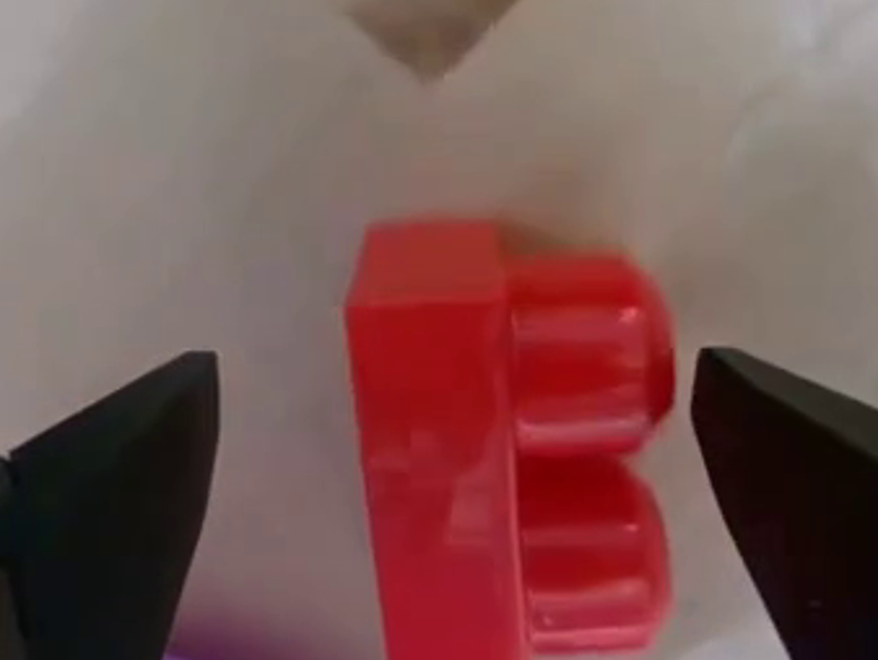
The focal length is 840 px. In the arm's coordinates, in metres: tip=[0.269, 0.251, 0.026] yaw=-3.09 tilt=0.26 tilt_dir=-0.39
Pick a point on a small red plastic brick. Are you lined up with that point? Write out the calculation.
Small red plastic brick: at (494, 450)
Where the gripper would land: (452, 381)
Offset right in the image ≈ 0.007 m
Offset up in the image ≈ -0.004 m
Image right, in the arm's axes = (cos(yaw), sin(yaw)) = (cos(-3.09), sin(-3.09)) = (-0.999, -0.052)
Image up, in the arm's axes = (-sin(yaw), cos(yaw)) = (0.052, -0.999)
Move = offset right × image right + offset up × image up = 0.007 × (-0.999, -0.052) + (-0.004) × (0.052, -0.999) = (-0.007, 0.004) m
New position = tip + move = (0.269, 0.251) + (-0.007, 0.004) = (0.262, 0.255) m
Length of the move = √((-0.007)² + 0.004²) = 0.008 m
Lined up (within 0.02 m)? 0.008 < 0.02, so yes
